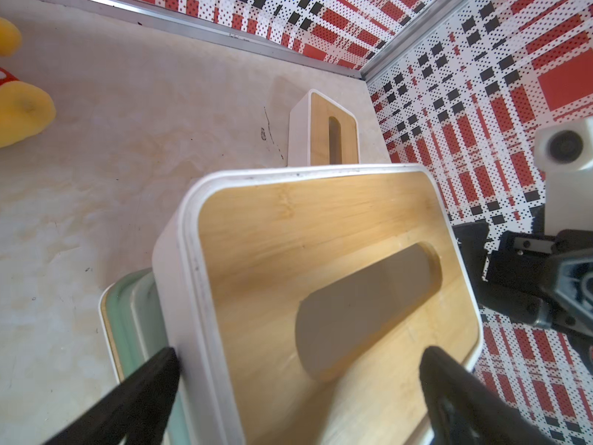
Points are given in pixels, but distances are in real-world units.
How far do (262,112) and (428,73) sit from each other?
1.478 ft

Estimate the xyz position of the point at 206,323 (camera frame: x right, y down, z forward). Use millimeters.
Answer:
(-25, 26, 69)

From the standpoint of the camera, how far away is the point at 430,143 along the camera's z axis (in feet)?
2.07

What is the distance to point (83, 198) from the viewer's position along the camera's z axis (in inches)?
10.33

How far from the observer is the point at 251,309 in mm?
79

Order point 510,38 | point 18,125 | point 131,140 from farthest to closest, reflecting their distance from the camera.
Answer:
1. point 510,38
2. point 131,140
3. point 18,125

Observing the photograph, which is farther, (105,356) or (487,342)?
(487,342)

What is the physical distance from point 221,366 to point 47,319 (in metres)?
0.26

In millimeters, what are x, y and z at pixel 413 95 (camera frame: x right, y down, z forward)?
(302, -307, 640)

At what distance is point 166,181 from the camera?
0.32 m

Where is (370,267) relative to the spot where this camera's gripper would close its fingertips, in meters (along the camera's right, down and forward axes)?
(0.034, -0.029, 0.023)

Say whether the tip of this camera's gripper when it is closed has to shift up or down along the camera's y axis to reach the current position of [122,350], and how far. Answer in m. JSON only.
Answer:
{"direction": "down", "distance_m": 0.033}

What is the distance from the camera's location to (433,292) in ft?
0.48

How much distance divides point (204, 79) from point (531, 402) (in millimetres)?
933

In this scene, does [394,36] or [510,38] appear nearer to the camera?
[510,38]

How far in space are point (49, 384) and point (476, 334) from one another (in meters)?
0.34

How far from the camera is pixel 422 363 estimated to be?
9.5 centimetres

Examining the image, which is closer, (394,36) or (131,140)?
(131,140)

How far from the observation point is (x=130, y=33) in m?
0.33

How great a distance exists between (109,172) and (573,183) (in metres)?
0.42

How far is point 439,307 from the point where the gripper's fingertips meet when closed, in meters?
0.10

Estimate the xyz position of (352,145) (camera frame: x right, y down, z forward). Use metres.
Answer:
(0.105, -0.135, 0.464)

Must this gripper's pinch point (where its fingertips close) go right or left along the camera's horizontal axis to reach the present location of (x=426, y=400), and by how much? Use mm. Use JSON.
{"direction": "right", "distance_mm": 47}

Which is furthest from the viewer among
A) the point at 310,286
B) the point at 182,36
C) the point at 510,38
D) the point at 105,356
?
the point at 510,38

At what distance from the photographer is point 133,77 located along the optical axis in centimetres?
31.8

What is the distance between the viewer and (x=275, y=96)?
0.46 meters

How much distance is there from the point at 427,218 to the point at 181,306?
0.15 metres
